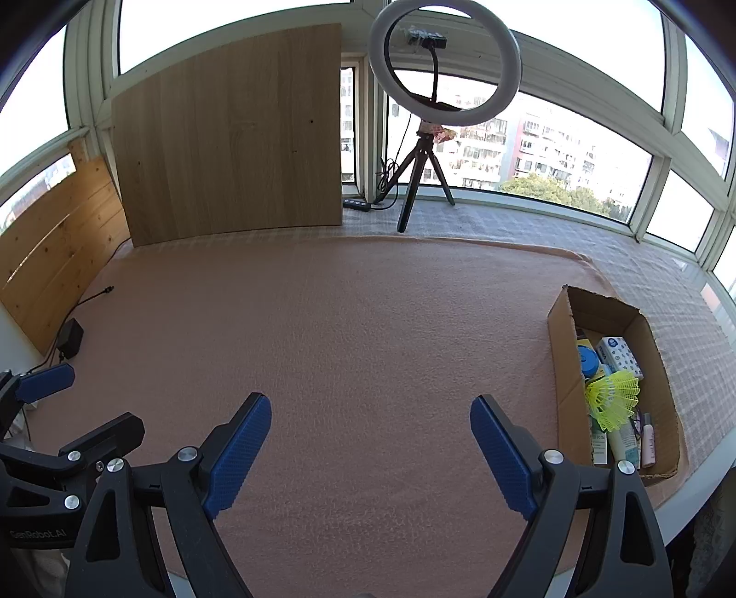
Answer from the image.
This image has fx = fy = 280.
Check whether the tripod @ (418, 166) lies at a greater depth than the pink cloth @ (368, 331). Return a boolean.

true

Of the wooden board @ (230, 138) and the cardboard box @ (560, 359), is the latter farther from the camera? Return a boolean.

false

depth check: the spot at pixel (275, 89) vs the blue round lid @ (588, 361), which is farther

My answer is the spot at pixel (275, 89).

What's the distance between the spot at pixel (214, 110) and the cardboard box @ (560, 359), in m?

Just about 0.698 m.

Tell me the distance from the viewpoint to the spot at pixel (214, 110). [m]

0.369 m from the camera.

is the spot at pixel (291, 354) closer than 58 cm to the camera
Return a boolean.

true

